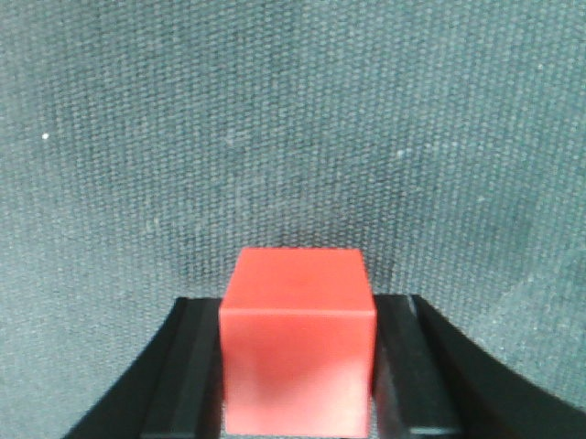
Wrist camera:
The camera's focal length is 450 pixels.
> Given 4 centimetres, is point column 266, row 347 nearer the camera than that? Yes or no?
No
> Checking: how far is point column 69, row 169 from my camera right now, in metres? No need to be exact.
0.13 metres
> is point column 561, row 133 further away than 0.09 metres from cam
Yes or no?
Yes
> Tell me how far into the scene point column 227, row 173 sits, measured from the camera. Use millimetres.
127 millimetres
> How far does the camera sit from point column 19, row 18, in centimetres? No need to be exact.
12 centimetres
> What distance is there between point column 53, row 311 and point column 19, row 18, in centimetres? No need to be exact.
9 centimetres
